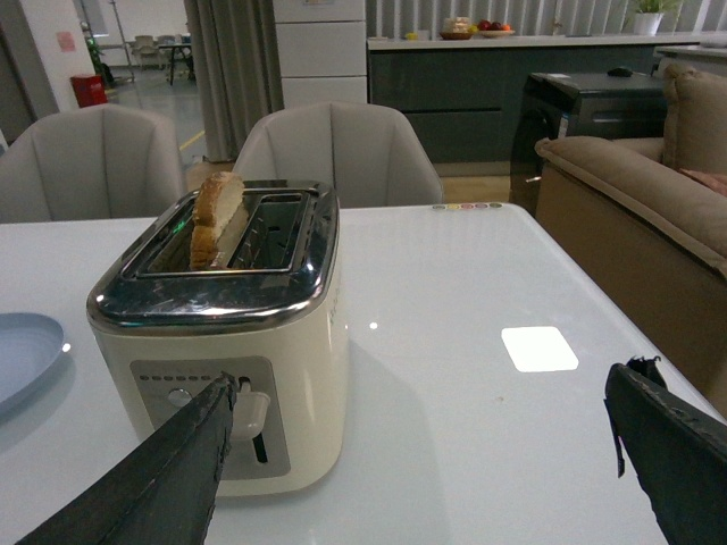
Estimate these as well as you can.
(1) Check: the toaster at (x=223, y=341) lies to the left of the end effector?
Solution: yes
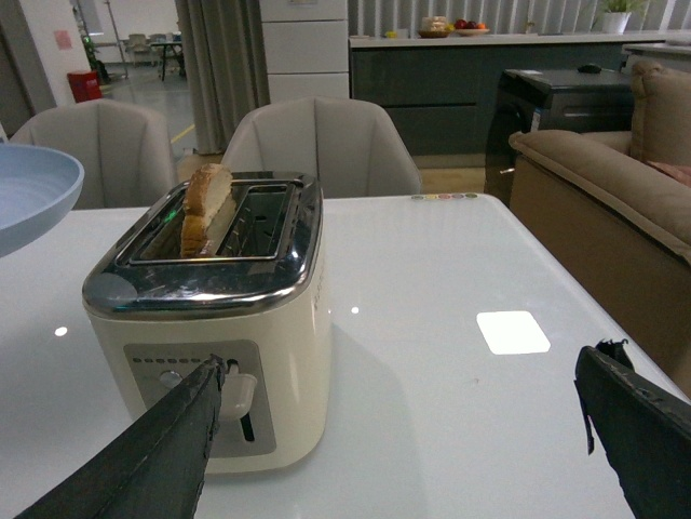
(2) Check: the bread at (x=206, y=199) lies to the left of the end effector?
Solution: yes
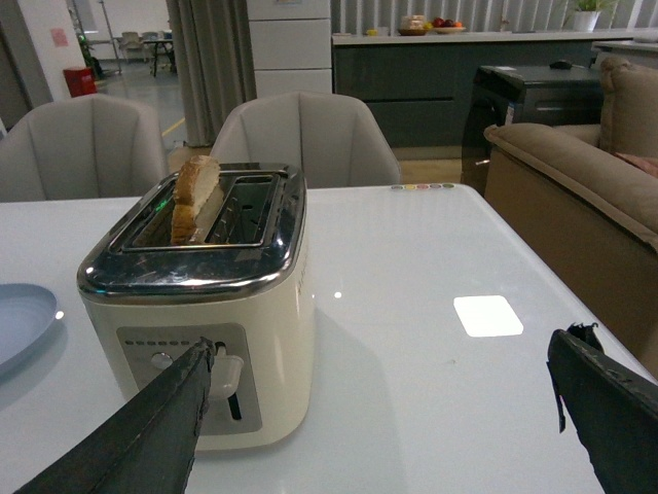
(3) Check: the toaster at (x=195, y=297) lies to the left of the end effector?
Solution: yes
